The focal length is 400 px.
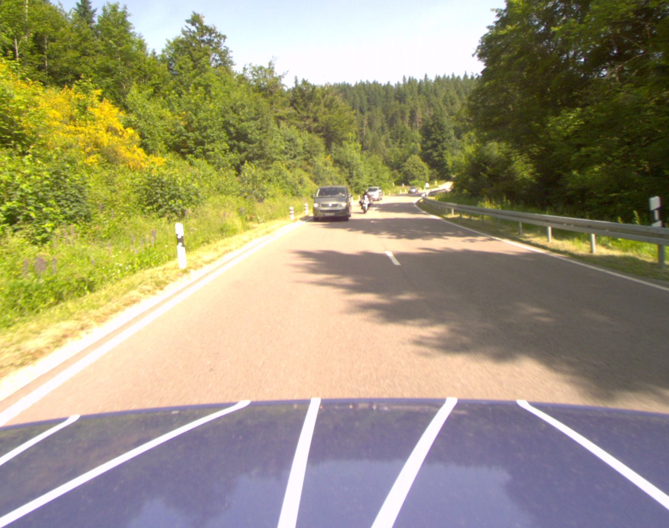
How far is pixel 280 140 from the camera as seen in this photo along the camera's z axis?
1862 inches

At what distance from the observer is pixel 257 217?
74.7ft

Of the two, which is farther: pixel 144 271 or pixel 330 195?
pixel 330 195

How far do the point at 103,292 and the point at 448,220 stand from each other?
1746 cm

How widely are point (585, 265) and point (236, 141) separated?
1304 inches

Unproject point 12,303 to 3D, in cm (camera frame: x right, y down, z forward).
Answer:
(-502, 59, 621)

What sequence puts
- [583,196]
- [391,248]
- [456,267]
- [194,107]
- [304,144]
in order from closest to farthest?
[456,267] < [391,248] < [583,196] < [194,107] < [304,144]

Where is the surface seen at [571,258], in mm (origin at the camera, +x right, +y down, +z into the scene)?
(5463, -181, 9683)

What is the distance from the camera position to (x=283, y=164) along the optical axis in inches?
1700

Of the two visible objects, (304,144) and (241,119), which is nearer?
(241,119)

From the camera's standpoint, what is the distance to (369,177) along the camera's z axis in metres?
71.2

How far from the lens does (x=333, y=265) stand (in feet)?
30.6

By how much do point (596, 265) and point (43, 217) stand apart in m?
13.7

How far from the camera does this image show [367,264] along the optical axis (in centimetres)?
941

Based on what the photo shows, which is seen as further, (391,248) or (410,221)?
(410,221)

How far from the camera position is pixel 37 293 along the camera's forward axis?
658cm

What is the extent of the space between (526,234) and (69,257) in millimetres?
14774

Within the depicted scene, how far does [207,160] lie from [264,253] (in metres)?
25.0

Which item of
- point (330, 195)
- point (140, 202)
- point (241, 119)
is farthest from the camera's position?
point (241, 119)

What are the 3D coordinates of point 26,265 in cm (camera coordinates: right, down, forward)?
(-592, 3, 756)

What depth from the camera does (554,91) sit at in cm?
2446

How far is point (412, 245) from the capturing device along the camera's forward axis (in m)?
12.4

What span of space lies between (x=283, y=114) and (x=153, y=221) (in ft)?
159
